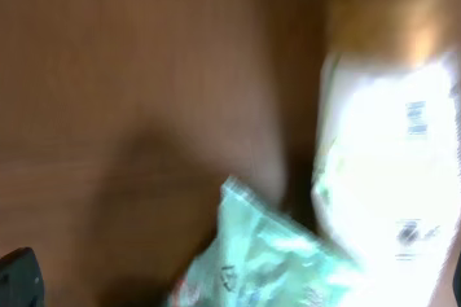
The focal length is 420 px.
Query: If the end effector travels 2 cm straight along where it's pointed, does it stop short of the pale green foil packet @ x=268, y=280? Answer in JSON.
Result: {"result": true}
Query: How far do you have to raise or lower the gripper, in its own frame, to point straight at the pale green foil packet @ x=268, y=280, in centimetres? Answer in JSON. Count down as positive.
Result: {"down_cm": 6}
